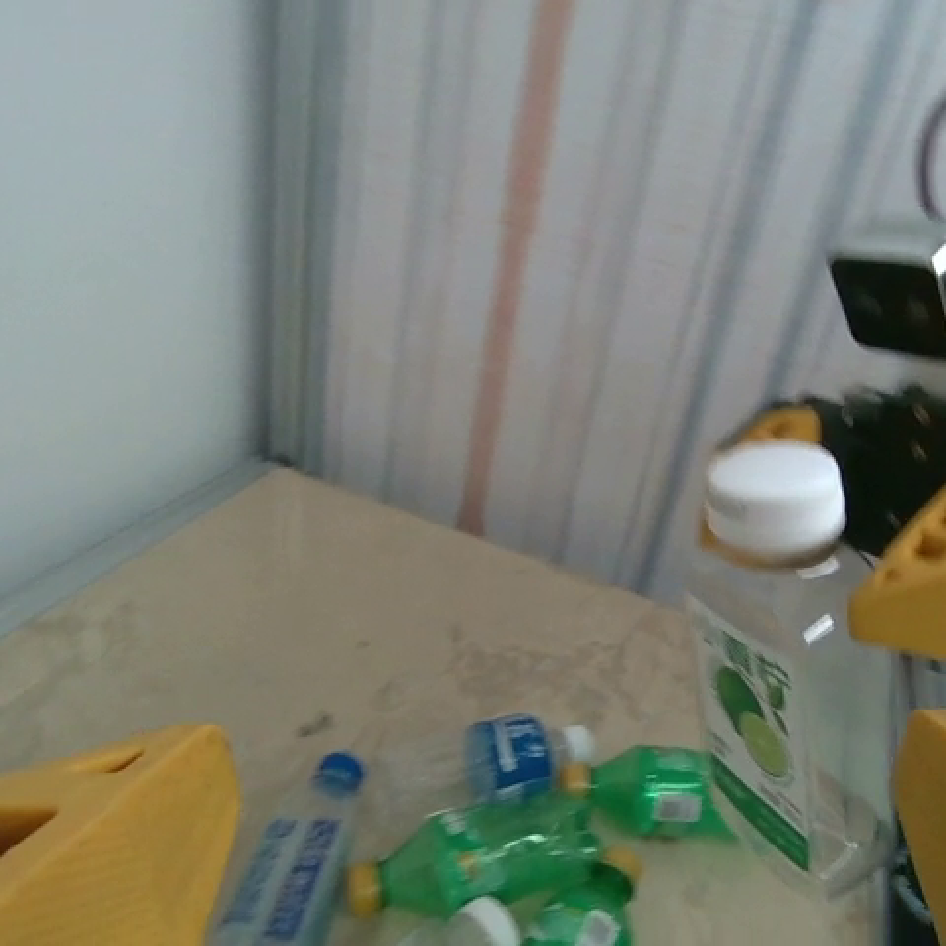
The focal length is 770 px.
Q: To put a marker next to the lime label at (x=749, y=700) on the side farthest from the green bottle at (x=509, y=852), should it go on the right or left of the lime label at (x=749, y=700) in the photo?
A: right
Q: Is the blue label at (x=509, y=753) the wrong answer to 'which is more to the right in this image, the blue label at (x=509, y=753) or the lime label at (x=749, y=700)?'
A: yes
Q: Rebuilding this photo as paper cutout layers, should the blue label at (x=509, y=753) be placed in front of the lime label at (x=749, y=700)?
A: no
